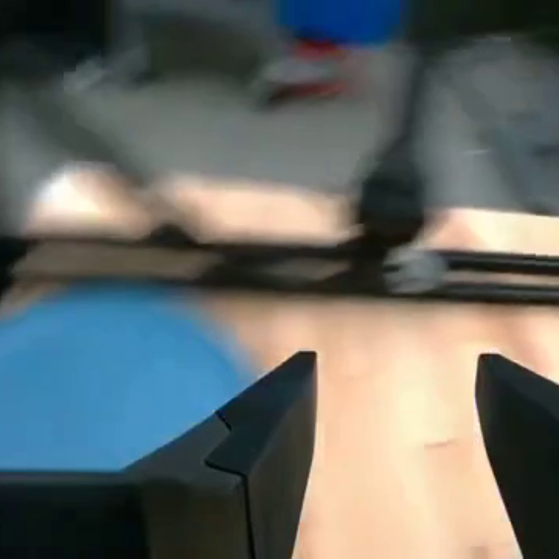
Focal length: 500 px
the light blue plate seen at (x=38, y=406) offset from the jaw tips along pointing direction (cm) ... 23.1
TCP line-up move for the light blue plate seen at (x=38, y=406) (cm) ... left: 25.5 and down: 17.2
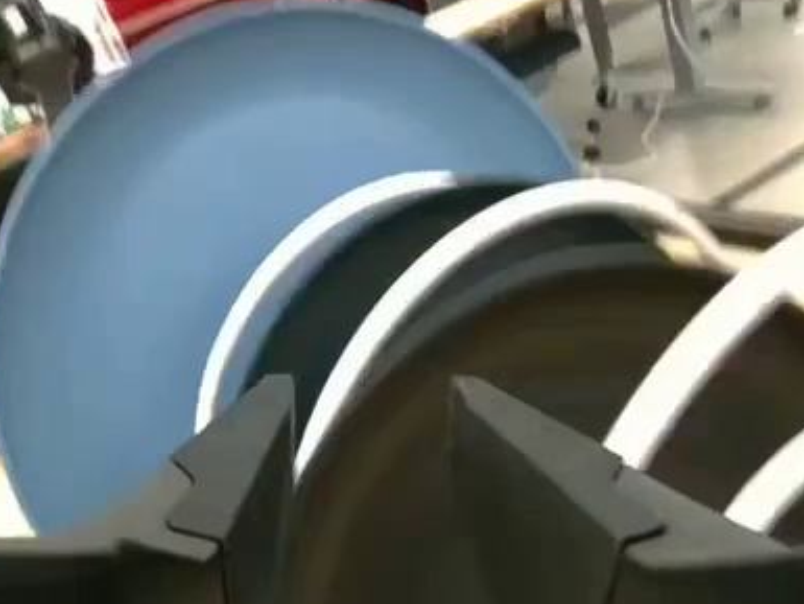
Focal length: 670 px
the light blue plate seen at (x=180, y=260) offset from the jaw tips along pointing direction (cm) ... 13.8
